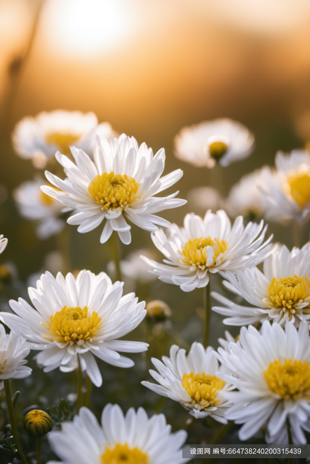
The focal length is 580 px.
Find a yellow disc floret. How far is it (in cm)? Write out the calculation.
Pixel: (72, 325)
Edge pixels: (44, 326), (99, 322)
Apparent size = √((99 - 44)² + (326 - 322)²) = 55 px
Physical size ≈ 1.8 cm
Depth = focal length · physical size / apparent size = 580 · 1.8 / 55 = 19.0 cm
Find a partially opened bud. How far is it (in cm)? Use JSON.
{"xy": [38, 423], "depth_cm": 18.2}
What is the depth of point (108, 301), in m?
0.192
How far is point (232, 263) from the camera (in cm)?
20.7
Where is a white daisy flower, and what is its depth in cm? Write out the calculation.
Pixel: (116, 187)
Edge pixels: (42, 187), (177, 192)
Apparent size = √((177 - 42)² + (192 - 187)²) = 135 px
Physical size ≈ 4.9 cm
Depth = focal length · physical size / apparent size = 580 · 4.9 / 135 = 21.1 cm
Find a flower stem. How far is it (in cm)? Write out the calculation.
Pixel: (206, 313)
Edge pixels: (205, 347), (209, 280)
Apparent size = √((209 - 205)² + (347 - 280)²) = 67 px
Physical size ≈ 2.5 cm
Depth = focal length · physical size / apparent size = 580 · 2.5 / 67 = 21.6 cm
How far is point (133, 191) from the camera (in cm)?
21.1
